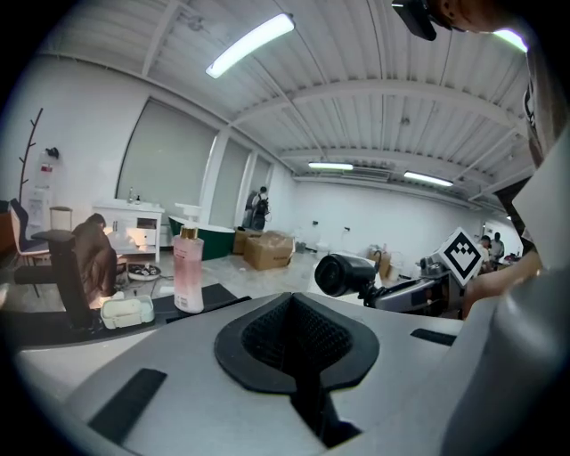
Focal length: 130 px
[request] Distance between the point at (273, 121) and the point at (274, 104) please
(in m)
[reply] 0.74 metres
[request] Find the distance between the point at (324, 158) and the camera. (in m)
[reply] 3.33 metres
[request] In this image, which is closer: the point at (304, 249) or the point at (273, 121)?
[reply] The point at (273, 121)
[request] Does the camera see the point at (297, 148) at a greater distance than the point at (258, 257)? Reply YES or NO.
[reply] YES
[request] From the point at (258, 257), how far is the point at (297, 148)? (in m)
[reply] 3.10 metres
